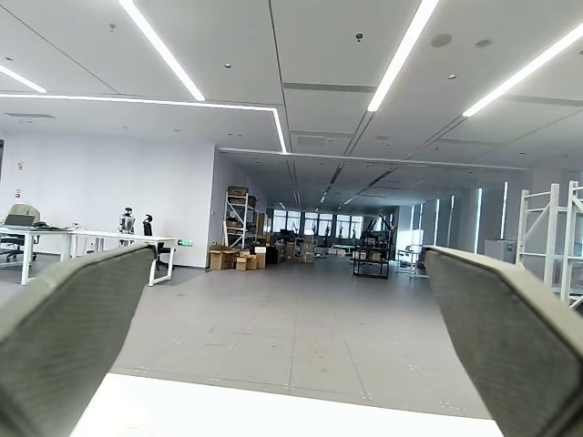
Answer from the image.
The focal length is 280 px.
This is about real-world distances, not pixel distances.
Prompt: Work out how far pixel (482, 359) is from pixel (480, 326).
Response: 0.8 cm

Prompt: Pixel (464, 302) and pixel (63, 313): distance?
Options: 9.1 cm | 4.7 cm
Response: 9.1 cm

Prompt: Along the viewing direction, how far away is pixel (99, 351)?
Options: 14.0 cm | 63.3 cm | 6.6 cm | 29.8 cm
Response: 6.6 cm

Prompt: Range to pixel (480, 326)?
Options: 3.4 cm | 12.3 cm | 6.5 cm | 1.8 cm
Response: 6.5 cm

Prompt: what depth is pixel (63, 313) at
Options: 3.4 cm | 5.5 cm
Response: 5.5 cm

